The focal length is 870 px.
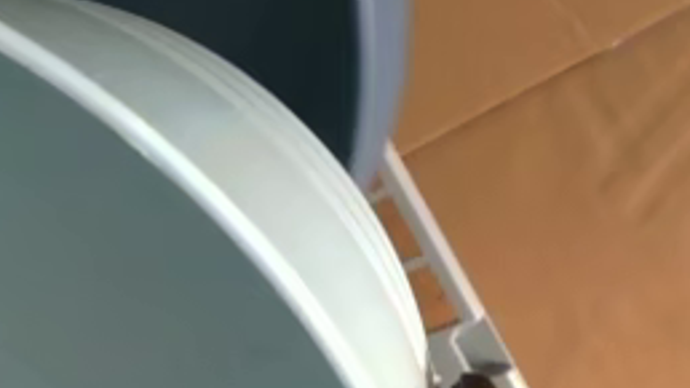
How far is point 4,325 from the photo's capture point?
0.143m

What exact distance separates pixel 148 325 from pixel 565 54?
44.5 centimetres

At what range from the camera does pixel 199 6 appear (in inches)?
9.77

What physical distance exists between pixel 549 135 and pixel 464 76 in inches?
2.69

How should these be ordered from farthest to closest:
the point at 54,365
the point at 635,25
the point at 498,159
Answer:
1. the point at 498,159
2. the point at 635,25
3. the point at 54,365

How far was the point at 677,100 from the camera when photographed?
51.0cm

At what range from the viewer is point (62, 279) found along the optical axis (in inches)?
5.31

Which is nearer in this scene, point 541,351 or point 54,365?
point 54,365

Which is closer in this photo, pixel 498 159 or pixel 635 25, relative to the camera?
pixel 635 25

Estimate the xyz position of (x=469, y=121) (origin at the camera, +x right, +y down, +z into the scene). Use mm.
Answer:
(84, -49, 578)

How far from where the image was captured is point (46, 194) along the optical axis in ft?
0.418

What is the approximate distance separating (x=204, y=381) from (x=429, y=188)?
0.487 meters

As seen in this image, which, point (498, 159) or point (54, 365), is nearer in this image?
point (54, 365)

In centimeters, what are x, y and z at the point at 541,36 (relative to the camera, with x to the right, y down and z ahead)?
(12.4, -9.9, 53.3)

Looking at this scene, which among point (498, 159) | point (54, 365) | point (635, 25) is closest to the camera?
point (54, 365)

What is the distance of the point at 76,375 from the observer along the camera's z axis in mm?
142

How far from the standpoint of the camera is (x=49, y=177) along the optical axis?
0.411 ft

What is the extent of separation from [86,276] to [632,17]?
0.442 meters

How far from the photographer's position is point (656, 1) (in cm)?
49.3

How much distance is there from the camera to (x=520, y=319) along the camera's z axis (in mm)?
619

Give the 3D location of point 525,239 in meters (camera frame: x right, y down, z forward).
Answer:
(0.125, 0.031, 0.593)

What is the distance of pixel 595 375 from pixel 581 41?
24.0 centimetres

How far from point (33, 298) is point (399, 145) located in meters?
0.482
